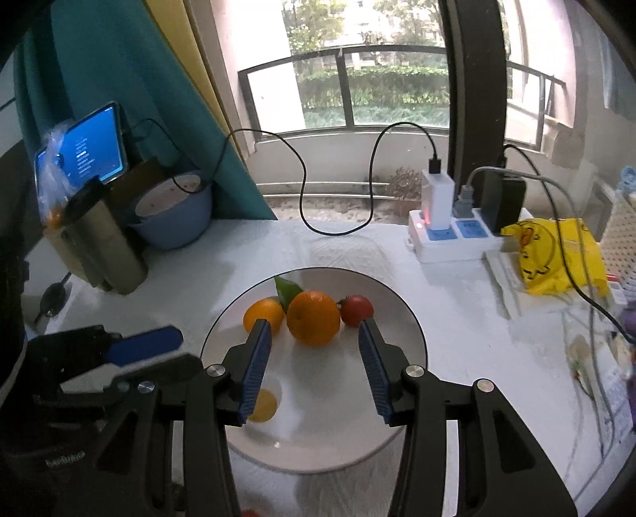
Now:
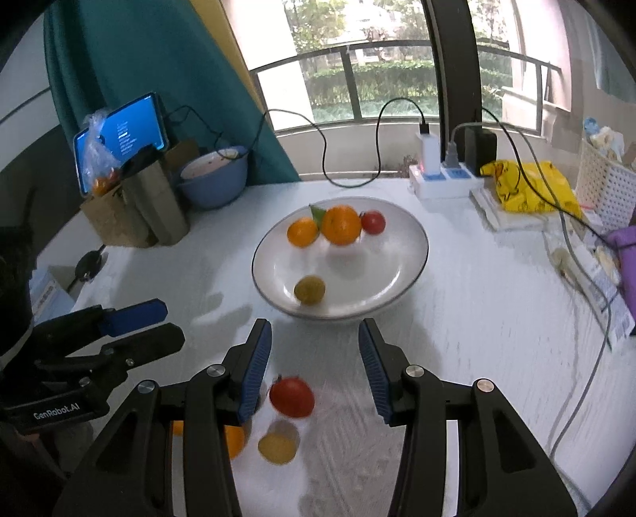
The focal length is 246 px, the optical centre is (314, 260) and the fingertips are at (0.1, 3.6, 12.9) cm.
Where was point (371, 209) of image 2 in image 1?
[354, 294]
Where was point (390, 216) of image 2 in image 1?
[379, 302]
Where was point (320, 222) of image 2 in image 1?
[286, 305]
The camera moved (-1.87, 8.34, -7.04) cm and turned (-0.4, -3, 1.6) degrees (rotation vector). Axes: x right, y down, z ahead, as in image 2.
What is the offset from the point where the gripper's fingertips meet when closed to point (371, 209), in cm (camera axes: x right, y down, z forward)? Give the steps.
Match in image 1: (354, 294)
Lens distortion: small
With the camera's turn undone = (354, 294) rotated by (0.4, 3, -1.6) degrees = (368, 291)
Parallax in y = 291 - 209 = 82 px
Pixels from centre = 291 - 260 = 31 px
Depth = (focal length * move down - pixels from centre * move ahead) / parallax = (246 * 8.34 - 31 * (-7.04)) / 82 = (2051.64 - (-218.24)) / 82 = 2269.88 / 82 = 27.7 cm
Right of the camera: about 6.7 cm
Down from the camera: about -5.9 cm
From the fingertips = (right, down, depth) - fingertips = (6.7, -5.9, 27.7) - (0.1, 3.6, 12.9) = (6.6, -9.5, 14.8) cm
Between the fingers? no
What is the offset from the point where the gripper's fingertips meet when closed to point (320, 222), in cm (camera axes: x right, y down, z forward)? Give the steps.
Match in image 1: (286, 305)
Lens distortion: small
With the camera's turn undone = (286, 305) rotated by (0.4, 3, -1.6) degrees = (300, 304)
Parallax in y = 304 - 222 = 82 px
Pixels from centre = 304 - 260 = 44 px
Depth = (focal length * move down - pixels from centre * move ahead) / parallax = (246 * 8.34 - 44 * (-7.04)) / 82 = (2051.64 - (-309.76)) / 82 = 2361.4 / 82 = 28.8 cm
Right of the camera = (x - centre x) * depth / focal length = (320 - 314) * 28.8 / 246 = 0.7 cm
Down from the camera = (y - centre y) * depth / focal length = (222 - 260) * 28.8 / 246 = -4.4 cm
From the fingertips = (right, down, depth) - fingertips = (0.7, -4.4, 28.8) - (0.1, 3.6, 12.9) = (0.6, -8.0, 15.9) cm
Between the fingers? no
